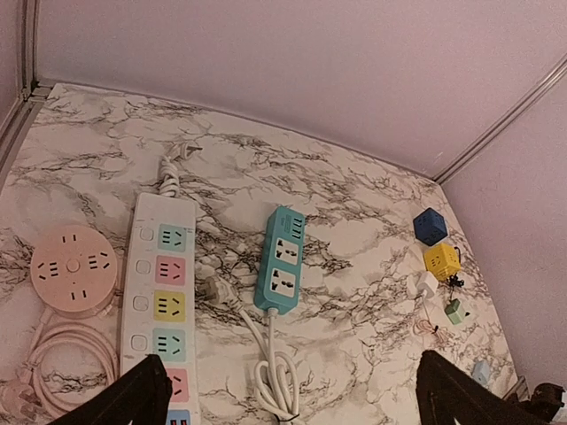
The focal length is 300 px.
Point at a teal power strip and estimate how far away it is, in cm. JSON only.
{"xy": [282, 254], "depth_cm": 40.5}
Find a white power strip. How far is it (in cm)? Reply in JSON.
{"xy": [158, 310], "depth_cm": 28.2}
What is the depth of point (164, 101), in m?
0.50
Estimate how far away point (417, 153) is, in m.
0.84
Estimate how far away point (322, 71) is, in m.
0.56
